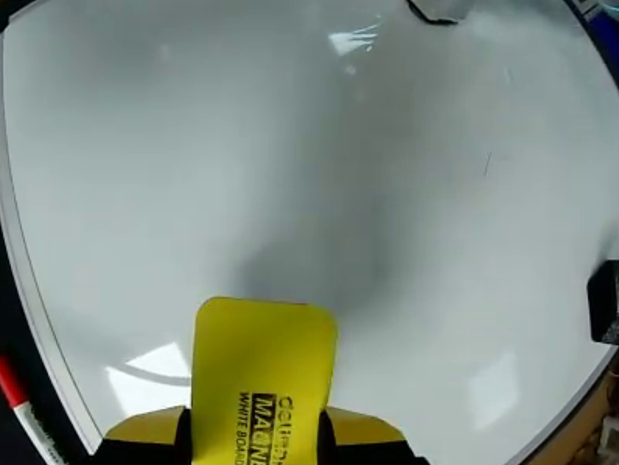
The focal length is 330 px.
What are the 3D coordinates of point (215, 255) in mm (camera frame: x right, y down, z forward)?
(-53, 13, 178)

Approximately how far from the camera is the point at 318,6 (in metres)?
0.221

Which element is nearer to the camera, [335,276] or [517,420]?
[335,276]

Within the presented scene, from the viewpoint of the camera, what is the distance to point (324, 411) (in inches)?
3.69

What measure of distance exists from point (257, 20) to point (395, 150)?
138mm

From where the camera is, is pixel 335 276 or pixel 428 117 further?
pixel 428 117

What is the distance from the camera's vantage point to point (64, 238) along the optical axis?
0.522ft

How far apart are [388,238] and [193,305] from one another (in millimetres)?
123

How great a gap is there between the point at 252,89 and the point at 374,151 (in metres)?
0.087

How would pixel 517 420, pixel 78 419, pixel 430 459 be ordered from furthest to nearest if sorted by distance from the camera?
1. pixel 517 420
2. pixel 430 459
3. pixel 78 419

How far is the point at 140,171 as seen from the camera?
17.5cm

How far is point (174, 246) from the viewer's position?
17.4 centimetres

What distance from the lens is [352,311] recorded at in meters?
0.190

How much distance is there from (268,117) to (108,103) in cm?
10.8

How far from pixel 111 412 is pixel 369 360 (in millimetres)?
165

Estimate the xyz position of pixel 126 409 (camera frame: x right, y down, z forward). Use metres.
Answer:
(-0.107, 0.106, 0.153)

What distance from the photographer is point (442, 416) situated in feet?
0.643

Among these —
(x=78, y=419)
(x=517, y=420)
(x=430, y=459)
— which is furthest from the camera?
(x=517, y=420)

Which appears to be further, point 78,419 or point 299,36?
point 299,36

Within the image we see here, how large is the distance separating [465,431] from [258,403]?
0.670 feet

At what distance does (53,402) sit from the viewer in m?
0.143

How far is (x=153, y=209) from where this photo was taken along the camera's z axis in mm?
174

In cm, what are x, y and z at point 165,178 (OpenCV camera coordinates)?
(-8.3, -3.4, 17.8)
